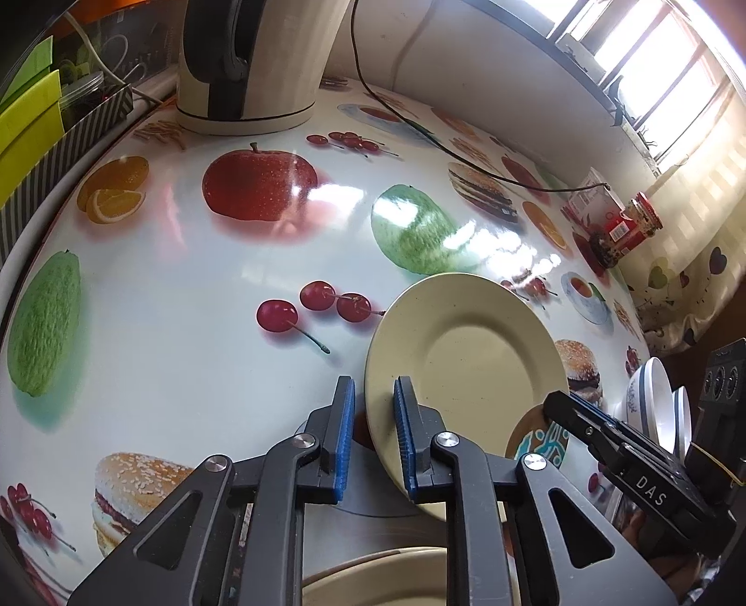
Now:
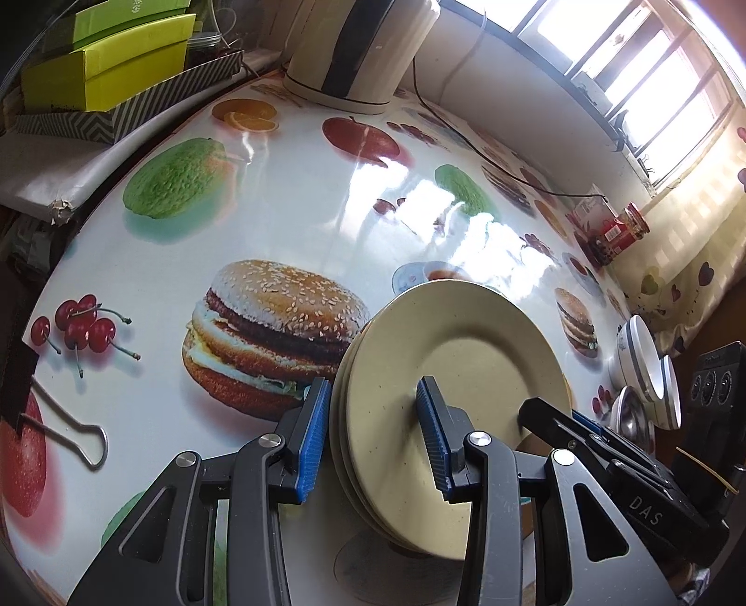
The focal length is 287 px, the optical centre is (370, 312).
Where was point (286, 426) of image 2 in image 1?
on the gripper
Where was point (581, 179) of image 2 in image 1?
[577, 162]
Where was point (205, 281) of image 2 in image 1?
[89, 481]
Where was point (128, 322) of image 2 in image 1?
[54, 516]
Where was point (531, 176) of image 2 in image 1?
[518, 167]
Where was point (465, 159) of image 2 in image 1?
[424, 165]
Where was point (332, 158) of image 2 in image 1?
[205, 238]
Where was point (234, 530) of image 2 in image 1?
on the gripper
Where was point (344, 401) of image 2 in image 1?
on the gripper
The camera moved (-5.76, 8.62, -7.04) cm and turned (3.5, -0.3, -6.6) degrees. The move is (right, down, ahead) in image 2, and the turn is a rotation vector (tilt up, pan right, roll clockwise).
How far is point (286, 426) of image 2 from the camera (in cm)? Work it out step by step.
Match in image 1: it moves with the camera, so can't triangulate
Estimated depth ≈ 8.5 cm
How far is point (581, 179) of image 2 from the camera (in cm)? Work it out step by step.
Match in image 1: (577, 162)
Lens distortion: too large to triangulate
Estimated depth ≈ 49.6 cm
